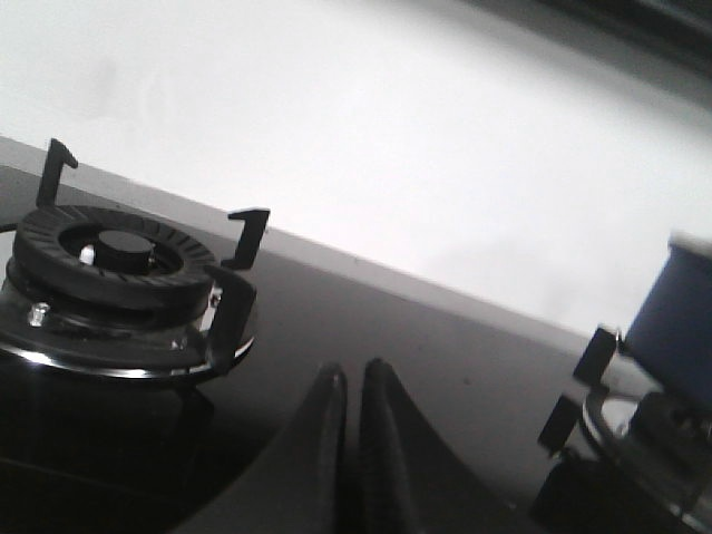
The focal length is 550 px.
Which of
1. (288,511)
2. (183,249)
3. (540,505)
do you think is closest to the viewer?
(288,511)

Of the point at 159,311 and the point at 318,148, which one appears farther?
the point at 318,148

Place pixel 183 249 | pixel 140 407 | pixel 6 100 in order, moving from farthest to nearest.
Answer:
pixel 6 100, pixel 183 249, pixel 140 407

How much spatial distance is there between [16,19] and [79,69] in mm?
67

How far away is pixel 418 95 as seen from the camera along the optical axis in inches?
21.81

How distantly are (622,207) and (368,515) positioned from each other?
2.003 feet

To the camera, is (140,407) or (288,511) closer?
(288,511)

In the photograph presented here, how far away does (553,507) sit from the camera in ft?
1.001

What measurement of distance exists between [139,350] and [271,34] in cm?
36.2

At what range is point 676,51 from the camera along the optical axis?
0.521m

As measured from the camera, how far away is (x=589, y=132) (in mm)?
584

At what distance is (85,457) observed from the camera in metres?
0.220

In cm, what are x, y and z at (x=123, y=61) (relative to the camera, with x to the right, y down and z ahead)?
(-22.3, -19.7, 52.4)

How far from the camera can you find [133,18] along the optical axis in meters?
0.512

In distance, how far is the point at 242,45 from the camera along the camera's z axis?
0.527 metres

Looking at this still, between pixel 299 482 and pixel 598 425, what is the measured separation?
1.273 ft

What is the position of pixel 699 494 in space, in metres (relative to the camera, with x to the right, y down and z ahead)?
(0.217, 0.143, 0.355)

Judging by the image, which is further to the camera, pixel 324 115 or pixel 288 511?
pixel 324 115

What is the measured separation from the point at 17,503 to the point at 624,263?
24.63 inches

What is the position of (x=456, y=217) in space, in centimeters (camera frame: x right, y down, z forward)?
(11.1, -5.4, 60.4)

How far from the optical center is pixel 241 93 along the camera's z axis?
541 millimetres

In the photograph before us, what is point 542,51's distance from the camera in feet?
1.806

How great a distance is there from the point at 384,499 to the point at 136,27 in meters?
0.551
